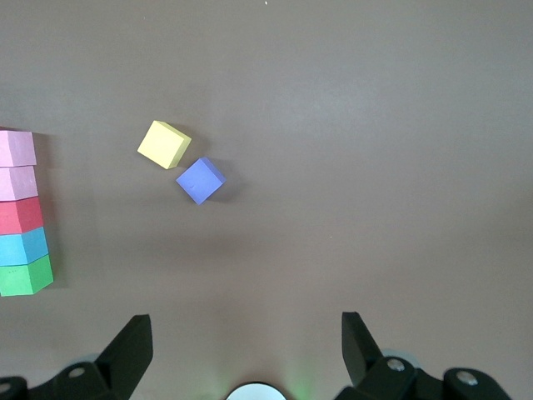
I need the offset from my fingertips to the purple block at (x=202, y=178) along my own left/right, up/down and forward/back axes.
For the tool tip to get to the purple block at (x=202, y=178), move it 10.1 cm to the left, 5.2 cm up and 41.4 cm forward.
